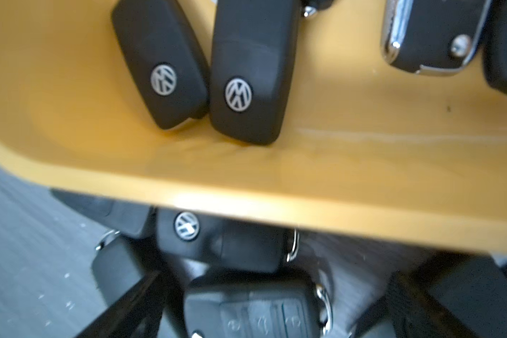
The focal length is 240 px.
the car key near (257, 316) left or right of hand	left
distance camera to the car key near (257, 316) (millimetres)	102
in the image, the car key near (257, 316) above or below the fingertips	below
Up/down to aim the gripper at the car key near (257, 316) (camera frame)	down
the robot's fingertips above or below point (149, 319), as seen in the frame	above
